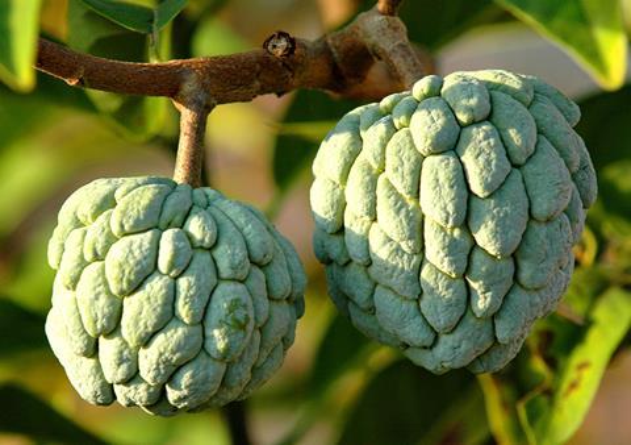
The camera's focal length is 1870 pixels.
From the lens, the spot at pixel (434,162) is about 19.7 inches away.
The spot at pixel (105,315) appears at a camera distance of 19.1 inches.
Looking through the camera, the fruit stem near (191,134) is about 20.2 inches away.
